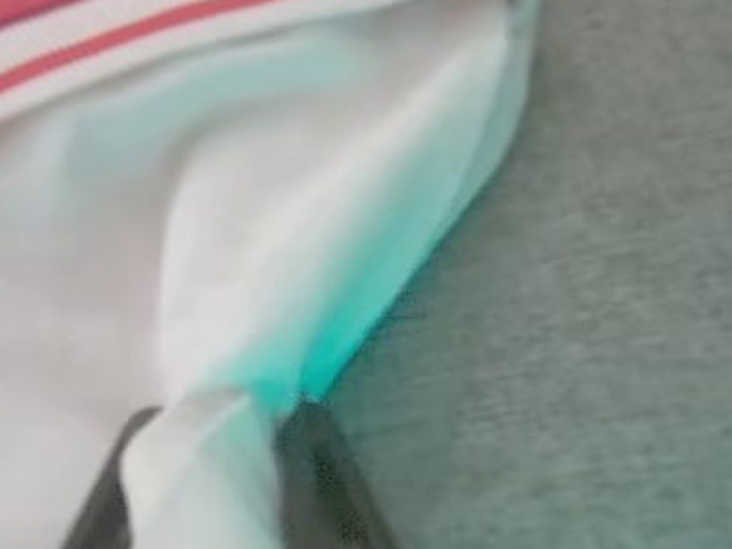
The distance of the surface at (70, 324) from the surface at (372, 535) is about 2.0 in.
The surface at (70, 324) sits 4.2 in from the camera.
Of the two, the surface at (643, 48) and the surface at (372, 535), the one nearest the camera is the surface at (372, 535).
